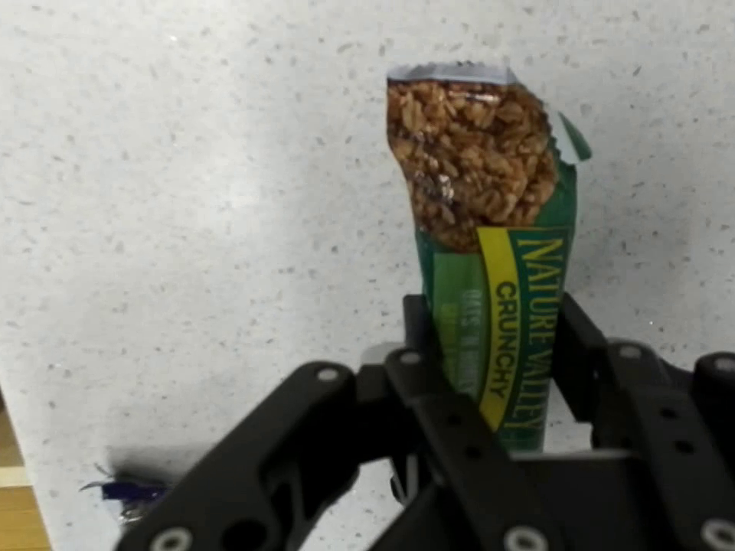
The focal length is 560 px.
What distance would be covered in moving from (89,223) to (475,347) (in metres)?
0.133

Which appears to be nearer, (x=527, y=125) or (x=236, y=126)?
(x=527, y=125)

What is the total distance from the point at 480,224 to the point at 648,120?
85 millimetres

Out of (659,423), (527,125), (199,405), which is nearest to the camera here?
(659,423)

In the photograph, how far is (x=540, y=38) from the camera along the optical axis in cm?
16.9

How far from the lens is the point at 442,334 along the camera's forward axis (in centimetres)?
14.7

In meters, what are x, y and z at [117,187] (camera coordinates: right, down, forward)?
(-0.081, -0.029, 0.185)

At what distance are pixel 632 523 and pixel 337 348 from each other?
138 mm

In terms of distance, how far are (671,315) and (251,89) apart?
16.8 cm

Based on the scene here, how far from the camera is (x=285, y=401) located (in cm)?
11.0

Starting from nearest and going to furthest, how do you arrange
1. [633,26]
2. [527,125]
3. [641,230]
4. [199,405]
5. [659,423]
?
1. [659,423]
2. [527,125]
3. [633,26]
4. [641,230]
5. [199,405]

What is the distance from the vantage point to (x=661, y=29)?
168 mm

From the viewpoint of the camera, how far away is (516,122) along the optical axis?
130 millimetres

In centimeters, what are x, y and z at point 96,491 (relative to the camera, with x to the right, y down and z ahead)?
(-11.0, 8.8, 23.1)

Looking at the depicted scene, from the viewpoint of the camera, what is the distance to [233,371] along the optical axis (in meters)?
0.211

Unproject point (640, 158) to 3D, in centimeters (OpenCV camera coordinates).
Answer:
(9.1, -3.9, 18.3)

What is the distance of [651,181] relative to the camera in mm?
185

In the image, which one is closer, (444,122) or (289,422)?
(289,422)

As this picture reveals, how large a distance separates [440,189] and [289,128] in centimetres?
6.6

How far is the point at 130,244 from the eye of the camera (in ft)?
0.631

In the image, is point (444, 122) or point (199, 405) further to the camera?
point (199, 405)

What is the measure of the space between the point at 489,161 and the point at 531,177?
11mm

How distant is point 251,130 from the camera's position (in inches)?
7.02
